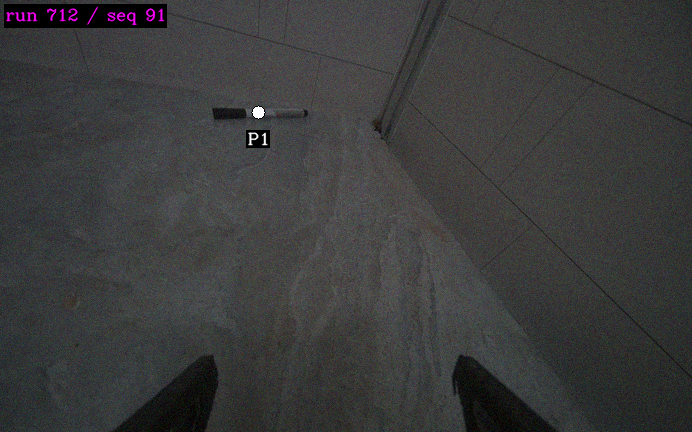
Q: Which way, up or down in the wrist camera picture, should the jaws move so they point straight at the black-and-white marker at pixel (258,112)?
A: In the camera picture, the vertical way to aim at the black-and-white marker at pixel (258,112) is up.
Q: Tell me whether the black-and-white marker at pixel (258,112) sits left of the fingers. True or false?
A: True.
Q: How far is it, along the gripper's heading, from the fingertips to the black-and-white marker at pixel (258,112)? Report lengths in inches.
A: In the gripper's forward direction, the gap from the tips to the black-and-white marker at pixel (258,112) measures 12.5 inches.
